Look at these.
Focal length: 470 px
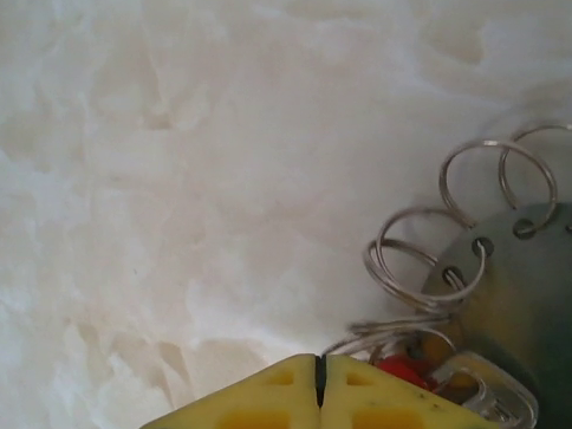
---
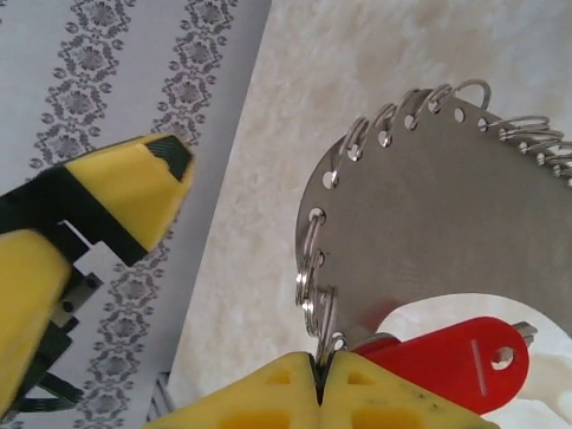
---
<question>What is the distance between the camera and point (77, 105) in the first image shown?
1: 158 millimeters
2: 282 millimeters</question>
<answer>1</answer>
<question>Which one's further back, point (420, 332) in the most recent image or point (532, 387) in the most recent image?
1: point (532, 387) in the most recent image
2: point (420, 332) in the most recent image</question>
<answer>2</answer>
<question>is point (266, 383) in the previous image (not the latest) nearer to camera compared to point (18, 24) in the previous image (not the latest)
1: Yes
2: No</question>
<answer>1</answer>
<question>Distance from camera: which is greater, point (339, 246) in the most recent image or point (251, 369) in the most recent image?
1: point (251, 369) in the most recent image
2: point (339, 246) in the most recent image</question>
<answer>1</answer>
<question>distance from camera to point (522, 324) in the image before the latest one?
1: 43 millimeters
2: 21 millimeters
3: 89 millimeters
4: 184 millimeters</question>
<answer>3</answer>
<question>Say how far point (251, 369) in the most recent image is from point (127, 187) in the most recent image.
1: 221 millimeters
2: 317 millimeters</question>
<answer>2</answer>
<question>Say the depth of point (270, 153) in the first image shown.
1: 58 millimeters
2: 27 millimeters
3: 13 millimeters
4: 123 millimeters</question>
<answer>4</answer>
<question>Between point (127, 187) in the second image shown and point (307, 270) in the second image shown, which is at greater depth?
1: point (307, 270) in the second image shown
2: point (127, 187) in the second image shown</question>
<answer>2</answer>
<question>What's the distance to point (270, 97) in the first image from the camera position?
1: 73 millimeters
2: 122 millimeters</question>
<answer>2</answer>
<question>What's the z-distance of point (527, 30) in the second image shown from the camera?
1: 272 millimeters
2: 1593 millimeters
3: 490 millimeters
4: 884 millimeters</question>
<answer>1</answer>
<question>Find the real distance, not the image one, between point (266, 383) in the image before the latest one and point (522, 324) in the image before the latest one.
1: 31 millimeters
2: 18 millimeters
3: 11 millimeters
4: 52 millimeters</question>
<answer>4</answer>
